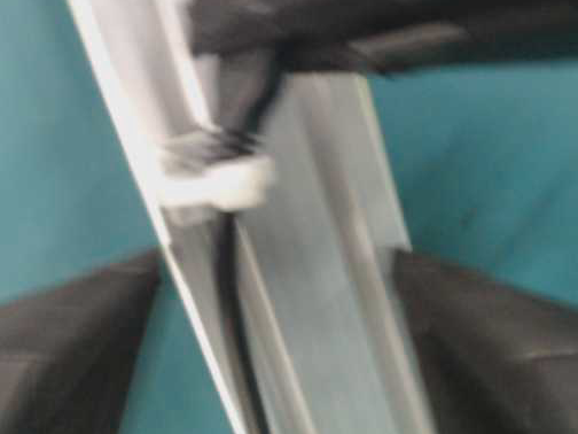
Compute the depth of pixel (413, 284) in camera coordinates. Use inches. Estimated at 5.7 inches.
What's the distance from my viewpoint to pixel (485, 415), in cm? Depth: 11.5 centimetres.
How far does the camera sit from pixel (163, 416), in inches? Roughly 8.5 inches.
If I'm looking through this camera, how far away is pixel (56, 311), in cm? I'd say 11.0 centimetres.
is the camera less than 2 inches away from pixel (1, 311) No
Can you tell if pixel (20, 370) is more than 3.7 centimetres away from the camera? Yes
